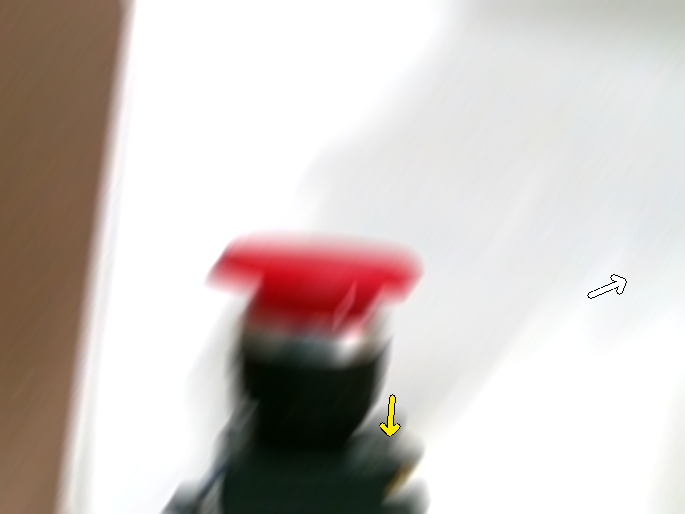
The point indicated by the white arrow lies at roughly 21 cm from the camera.
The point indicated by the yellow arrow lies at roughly 15 cm from the camera.
